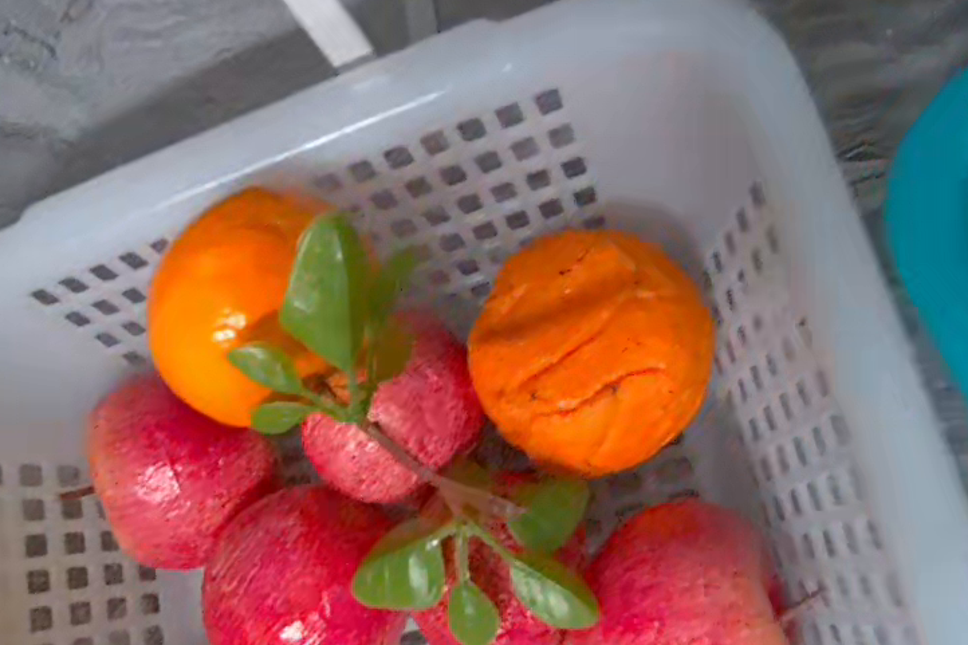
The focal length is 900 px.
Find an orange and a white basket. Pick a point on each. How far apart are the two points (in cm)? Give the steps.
Orange: pixel (591, 350), depth ≈ 24.0 cm
White basket: pixel (594, 48), depth ≈ 21.3 cm
Gap in the image plane ≈ 6.8 cm
Depth gap = 24.0 − 21.3 = 2.7 cm
Total distance = √(gap in the image plane² + depth gap²) = √(6.8² + 2.7²) = 7.3 cm
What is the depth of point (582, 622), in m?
0.224
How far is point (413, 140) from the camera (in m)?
0.234
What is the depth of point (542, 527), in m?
0.235
